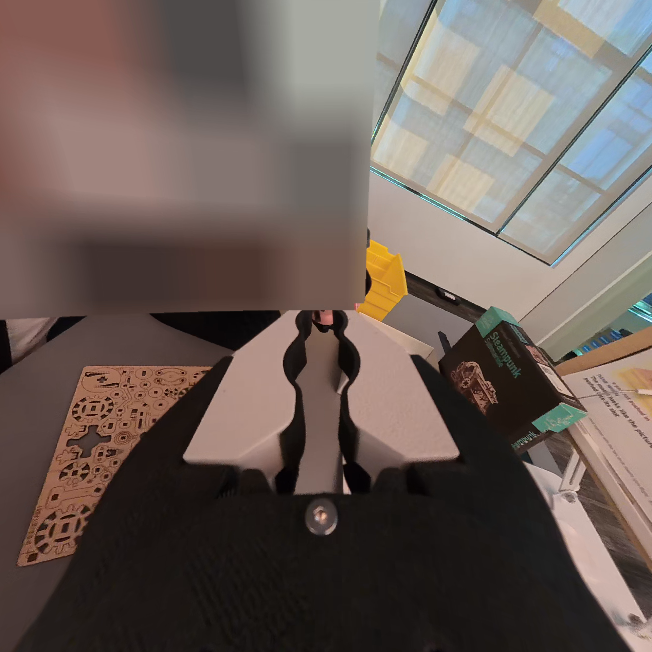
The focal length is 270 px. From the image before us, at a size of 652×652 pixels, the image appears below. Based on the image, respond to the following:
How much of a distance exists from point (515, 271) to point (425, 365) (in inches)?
139.84

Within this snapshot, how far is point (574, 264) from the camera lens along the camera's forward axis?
2.848 m

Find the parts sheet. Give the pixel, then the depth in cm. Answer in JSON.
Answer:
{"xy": [88, 441], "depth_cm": 24.1}

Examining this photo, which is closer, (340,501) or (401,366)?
(340,501)

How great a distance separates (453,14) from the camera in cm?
197.7

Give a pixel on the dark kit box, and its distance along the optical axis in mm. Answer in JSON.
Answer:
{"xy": [511, 381], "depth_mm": 350}

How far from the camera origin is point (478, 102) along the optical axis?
7.334 feet

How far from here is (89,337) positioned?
312 mm

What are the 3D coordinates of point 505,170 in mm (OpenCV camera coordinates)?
(1630, -1417, 2490)

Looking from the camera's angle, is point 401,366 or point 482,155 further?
point 482,155

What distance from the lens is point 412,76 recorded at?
86.02 inches

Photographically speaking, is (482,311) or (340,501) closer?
(340,501)

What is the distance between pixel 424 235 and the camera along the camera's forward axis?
2.820 metres

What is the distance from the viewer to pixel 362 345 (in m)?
0.100

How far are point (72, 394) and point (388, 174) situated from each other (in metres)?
2.897

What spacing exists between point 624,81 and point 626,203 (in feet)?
3.176

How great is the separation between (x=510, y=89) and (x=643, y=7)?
2.714 ft

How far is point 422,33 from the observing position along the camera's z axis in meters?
2.042

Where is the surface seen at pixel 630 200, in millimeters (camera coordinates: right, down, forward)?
(2751, -1132, 2469)
